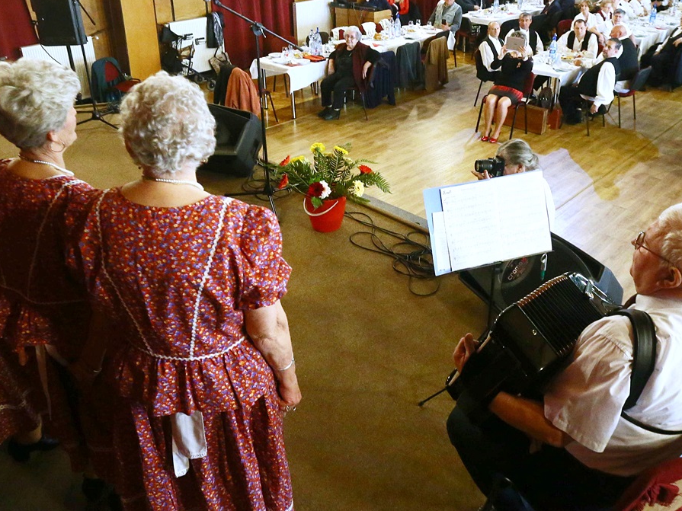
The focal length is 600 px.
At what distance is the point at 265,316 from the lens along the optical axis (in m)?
1.52

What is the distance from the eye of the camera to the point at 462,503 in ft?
7.57

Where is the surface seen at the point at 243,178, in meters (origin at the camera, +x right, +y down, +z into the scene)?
(-0.81, -0.65, 5.07)

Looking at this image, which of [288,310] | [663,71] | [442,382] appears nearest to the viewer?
[442,382]

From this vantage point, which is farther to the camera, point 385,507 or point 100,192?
point 385,507

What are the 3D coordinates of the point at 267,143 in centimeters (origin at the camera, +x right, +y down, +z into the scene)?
(-83, -129, 690)

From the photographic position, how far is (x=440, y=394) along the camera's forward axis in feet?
9.15

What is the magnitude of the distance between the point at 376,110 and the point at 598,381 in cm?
692

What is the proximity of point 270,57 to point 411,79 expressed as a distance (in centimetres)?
211

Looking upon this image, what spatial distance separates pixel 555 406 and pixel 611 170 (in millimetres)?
5288

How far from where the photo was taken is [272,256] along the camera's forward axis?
144 centimetres

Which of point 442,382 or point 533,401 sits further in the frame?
point 442,382

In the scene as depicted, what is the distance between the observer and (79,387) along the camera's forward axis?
6.40 feet

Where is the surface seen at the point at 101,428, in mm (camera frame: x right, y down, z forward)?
(-762, 551, 1960)

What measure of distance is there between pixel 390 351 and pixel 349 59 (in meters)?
5.33

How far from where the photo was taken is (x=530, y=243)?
2.52 meters

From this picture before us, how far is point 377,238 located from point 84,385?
251 centimetres

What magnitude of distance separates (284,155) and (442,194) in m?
4.20

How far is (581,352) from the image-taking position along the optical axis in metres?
1.50

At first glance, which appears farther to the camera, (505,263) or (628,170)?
(628,170)

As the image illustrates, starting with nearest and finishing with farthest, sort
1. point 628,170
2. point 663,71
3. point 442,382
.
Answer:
point 442,382
point 628,170
point 663,71

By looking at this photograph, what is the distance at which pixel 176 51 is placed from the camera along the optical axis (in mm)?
8045

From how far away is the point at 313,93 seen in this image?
28.3 feet
